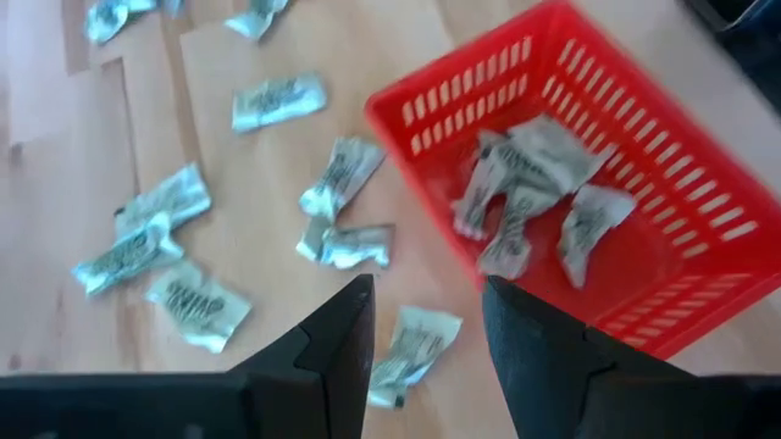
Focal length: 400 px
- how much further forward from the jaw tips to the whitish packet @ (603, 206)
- 84 mm
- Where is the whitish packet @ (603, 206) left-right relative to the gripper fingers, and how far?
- Right 90 mm
